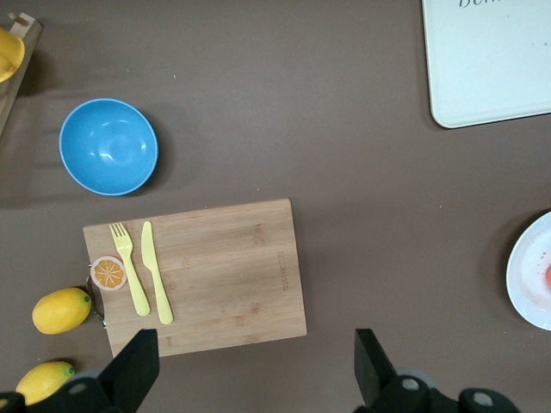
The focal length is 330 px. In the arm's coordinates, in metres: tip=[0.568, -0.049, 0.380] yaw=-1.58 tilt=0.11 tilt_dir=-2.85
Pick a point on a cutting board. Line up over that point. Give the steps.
Cutting board: pixel (228, 258)
Going straight down, the gripper lands at: (264, 205)
Offset right in the image ~ -0.060 m
Offset up in the image ~ -0.085 m
Image right, in the arm's axes = (cos(yaw), sin(yaw)) = (cos(-1.58), sin(-1.58)) = (-0.009, -1.000)
Image up, in the arm's axes = (-sin(yaw), cos(yaw)) = (1.000, -0.009)
Move = offset right * image right + offset up * image up = -0.060 * (-0.009, -1.000) + (-0.085) * (1.000, -0.009) = (-0.084, 0.061) m
Goal = tip + move = (0.568, -0.049) + (-0.084, 0.061) = (0.484, 0.012) m
Length of the move = sqrt((-0.084)**2 + 0.061**2) = 0.104 m
Already lined up (within 0.02 m)? 0.104 >= 0.02, so no
